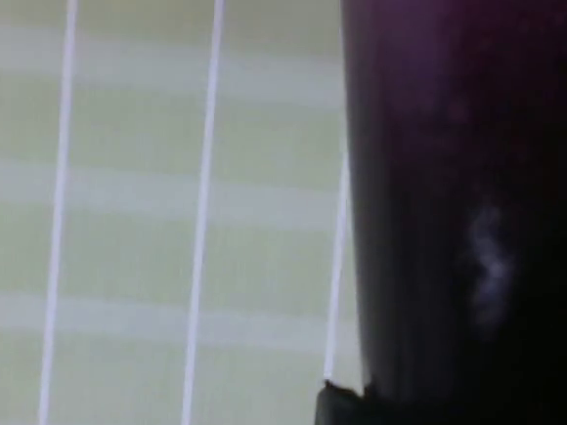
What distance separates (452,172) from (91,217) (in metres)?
0.198

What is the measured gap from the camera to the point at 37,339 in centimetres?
28.0

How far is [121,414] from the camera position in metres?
0.285

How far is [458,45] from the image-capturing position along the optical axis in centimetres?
10.5

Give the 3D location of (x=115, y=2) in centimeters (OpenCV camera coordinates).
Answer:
(-5.4, -6.8, 28.3)

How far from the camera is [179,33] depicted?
287mm

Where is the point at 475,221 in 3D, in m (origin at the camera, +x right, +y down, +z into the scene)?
(0.021, 0.001, 0.101)

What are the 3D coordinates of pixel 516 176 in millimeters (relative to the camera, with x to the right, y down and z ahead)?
(26, -4, 102)

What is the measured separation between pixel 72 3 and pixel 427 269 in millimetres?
210

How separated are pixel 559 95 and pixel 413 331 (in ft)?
0.102

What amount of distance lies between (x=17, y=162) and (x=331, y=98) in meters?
0.106

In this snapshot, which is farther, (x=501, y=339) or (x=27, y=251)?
(x=27, y=251)

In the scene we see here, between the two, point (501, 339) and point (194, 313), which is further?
point (194, 313)

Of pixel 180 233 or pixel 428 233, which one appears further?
pixel 180 233

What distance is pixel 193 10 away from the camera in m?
0.288

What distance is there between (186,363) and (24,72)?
10.8 centimetres

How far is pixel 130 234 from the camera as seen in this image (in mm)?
286

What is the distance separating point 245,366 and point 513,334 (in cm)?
20.2

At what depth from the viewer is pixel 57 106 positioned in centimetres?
28.0

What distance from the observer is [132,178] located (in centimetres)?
28.6

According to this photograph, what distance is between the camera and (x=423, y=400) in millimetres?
100
